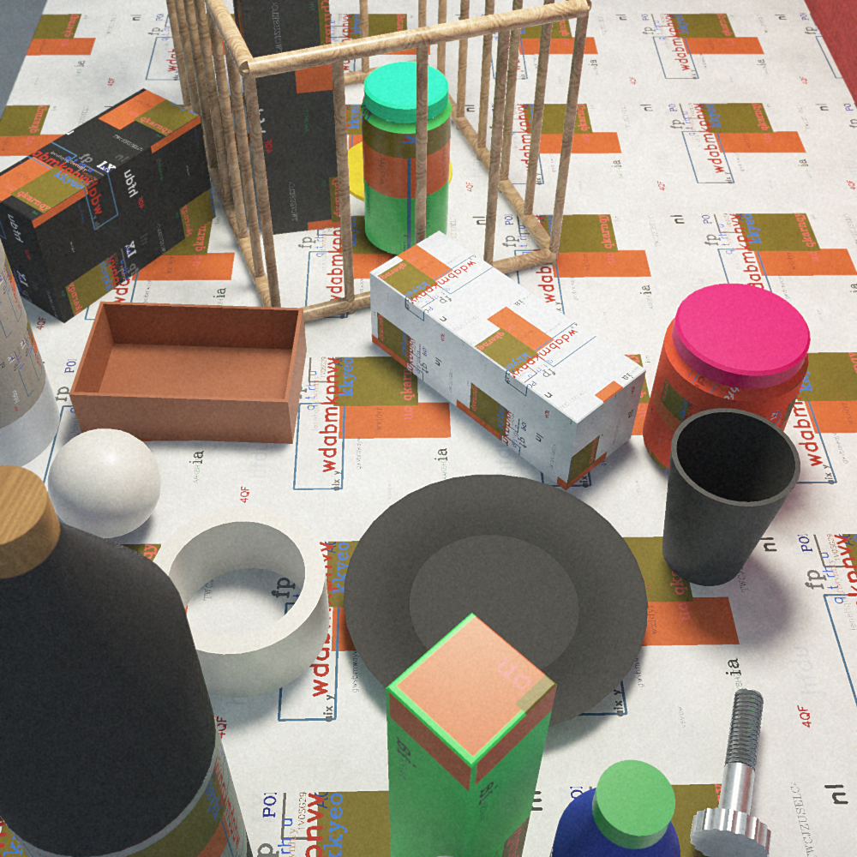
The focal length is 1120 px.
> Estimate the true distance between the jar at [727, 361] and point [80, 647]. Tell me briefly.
Roughly 0.428 m.
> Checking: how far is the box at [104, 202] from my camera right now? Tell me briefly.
The camera is 0.799 m from the box at [104, 202].
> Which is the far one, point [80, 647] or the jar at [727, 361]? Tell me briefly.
The farther one is the jar at [727, 361].
